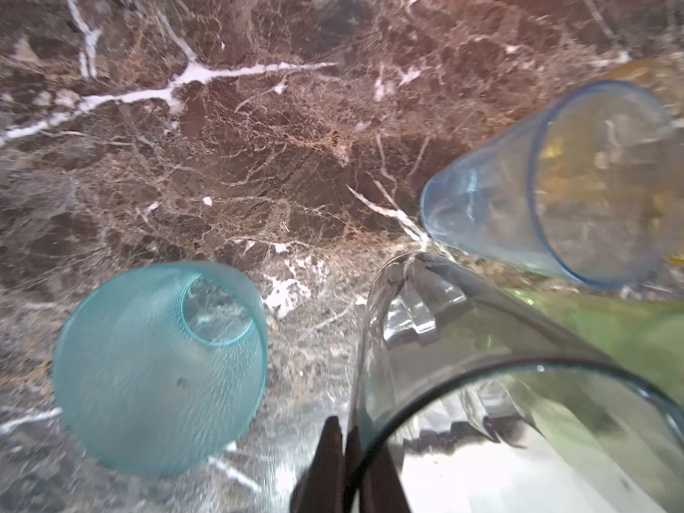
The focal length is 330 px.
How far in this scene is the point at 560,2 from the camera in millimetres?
276

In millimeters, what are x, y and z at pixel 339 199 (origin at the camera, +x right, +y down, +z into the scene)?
(-2, -42, 255)

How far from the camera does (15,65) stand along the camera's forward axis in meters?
0.214

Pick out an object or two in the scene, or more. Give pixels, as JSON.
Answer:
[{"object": "smoky grey tumbler", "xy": [541, 434]}]

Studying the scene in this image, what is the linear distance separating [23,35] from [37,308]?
0.549 ft

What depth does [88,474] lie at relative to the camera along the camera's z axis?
23.9 centimetres

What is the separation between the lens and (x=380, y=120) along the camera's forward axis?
256mm

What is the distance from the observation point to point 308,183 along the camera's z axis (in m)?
0.250

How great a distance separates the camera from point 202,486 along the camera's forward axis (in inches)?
9.94

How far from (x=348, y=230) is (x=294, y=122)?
0.086 meters

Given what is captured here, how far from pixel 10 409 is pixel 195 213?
17.0 cm

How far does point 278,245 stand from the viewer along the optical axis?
25.0cm

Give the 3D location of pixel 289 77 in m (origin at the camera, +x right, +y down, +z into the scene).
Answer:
(-0.039, -0.125, 0.243)

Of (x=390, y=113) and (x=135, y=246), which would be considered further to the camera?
(x=390, y=113)

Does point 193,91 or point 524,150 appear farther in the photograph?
point 193,91

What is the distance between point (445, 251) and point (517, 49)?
0.573 feet

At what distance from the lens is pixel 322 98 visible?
0.812 feet
